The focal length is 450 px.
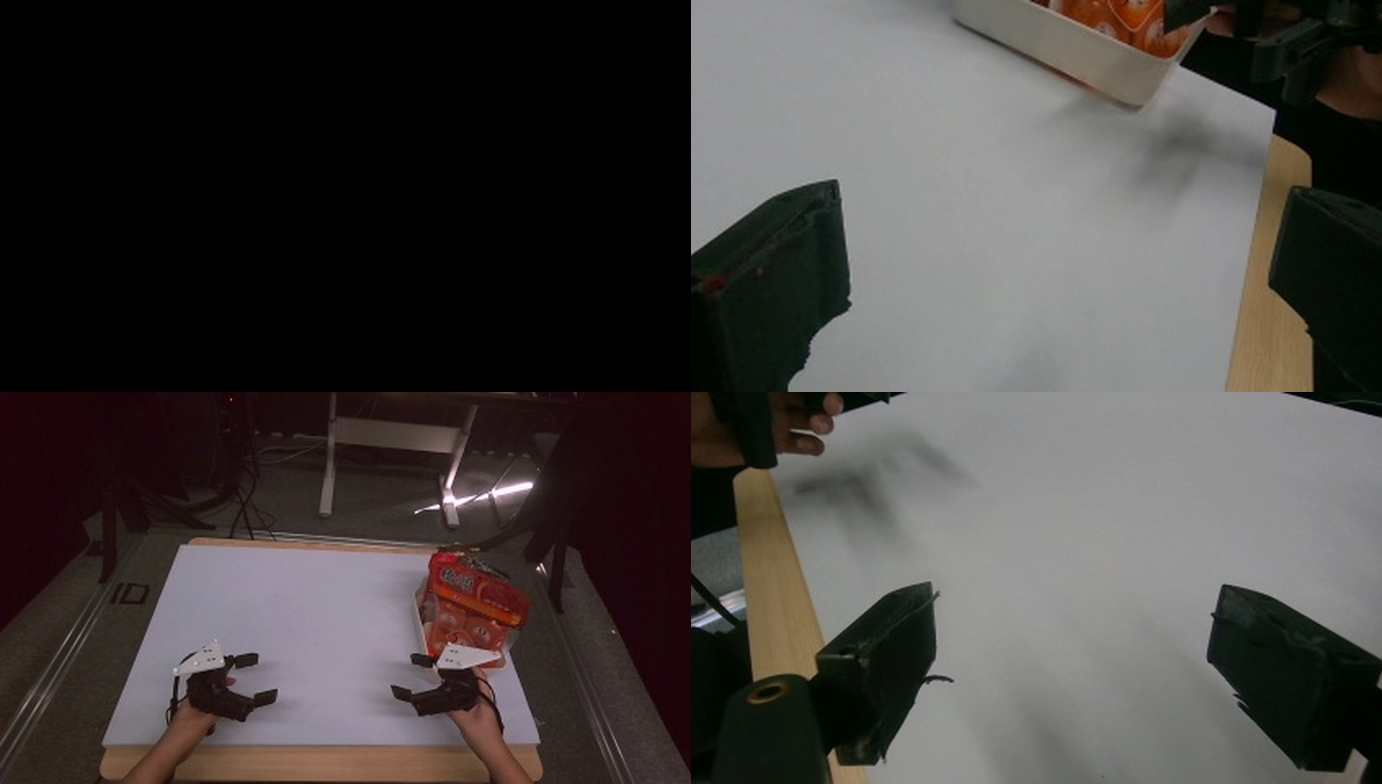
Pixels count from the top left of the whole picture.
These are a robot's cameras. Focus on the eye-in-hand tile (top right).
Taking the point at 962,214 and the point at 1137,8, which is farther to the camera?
the point at 1137,8

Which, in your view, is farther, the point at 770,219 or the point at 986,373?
the point at 986,373

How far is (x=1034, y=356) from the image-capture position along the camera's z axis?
187mm

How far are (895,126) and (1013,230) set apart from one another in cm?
10.4

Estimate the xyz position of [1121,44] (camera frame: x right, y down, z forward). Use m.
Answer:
(0.069, -0.125, 0.369)

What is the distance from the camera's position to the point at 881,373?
161mm

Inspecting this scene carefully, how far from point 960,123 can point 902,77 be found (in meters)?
0.064

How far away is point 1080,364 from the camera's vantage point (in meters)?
0.192

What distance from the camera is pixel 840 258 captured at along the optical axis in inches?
3.35

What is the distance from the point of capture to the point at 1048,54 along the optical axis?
0.406 m

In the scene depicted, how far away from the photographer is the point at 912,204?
0.230m

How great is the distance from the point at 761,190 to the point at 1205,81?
1.638ft

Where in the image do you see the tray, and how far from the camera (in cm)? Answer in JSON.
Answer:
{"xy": [1065, 42], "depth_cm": 39.1}

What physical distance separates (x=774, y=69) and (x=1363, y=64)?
40.5 cm

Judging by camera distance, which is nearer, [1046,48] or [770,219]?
[770,219]

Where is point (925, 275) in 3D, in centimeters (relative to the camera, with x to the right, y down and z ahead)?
(-5.0, 3.6, 20.0)

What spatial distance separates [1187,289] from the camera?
249 millimetres

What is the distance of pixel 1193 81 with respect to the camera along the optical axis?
1.752 ft
